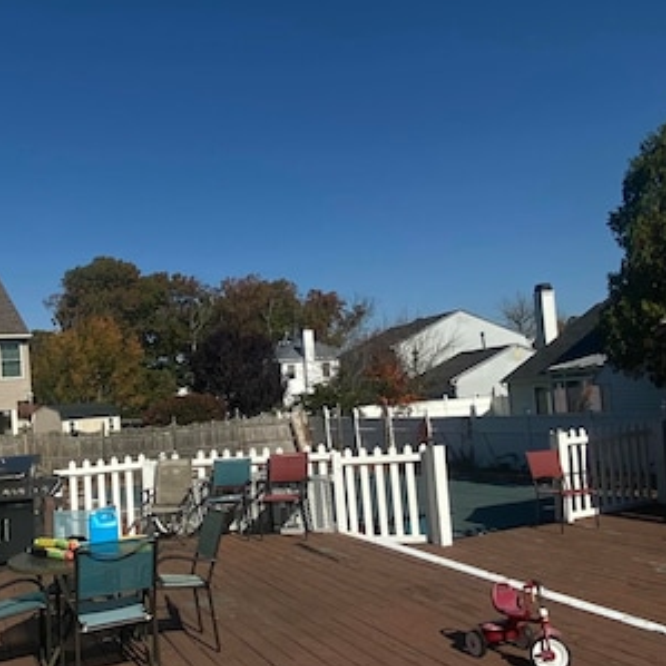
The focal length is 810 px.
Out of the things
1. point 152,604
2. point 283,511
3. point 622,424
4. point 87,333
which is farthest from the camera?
point 87,333

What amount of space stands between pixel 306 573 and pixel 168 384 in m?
39.2

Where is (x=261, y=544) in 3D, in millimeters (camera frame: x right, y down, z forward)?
(-795, 2297, 8539)

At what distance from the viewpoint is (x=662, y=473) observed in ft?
35.6

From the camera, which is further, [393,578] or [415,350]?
[415,350]

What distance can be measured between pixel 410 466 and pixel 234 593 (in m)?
2.57

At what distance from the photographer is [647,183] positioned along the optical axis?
14407 mm

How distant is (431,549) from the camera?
26.6 ft

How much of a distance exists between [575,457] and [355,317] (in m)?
44.1

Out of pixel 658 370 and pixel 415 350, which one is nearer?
pixel 658 370

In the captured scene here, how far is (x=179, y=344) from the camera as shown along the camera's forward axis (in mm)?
50008

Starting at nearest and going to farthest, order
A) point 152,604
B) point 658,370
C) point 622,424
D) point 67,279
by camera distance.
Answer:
point 152,604, point 622,424, point 658,370, point 67,279

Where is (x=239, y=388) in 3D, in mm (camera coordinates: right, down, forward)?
(-4265, 2537, 35286)

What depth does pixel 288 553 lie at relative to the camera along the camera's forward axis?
7.98 meters

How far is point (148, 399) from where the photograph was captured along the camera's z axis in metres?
41.7

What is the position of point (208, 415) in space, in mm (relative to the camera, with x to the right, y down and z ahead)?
(-5021, 3312, 31260)

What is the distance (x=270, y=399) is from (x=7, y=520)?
2789 centimetres

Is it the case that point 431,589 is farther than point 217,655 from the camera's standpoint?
Yes

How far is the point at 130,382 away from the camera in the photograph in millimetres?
40989

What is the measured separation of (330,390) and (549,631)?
1024 inches

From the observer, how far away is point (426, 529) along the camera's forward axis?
29.3 feet

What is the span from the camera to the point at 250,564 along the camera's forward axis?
7.55m

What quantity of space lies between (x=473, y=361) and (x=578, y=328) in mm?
11943
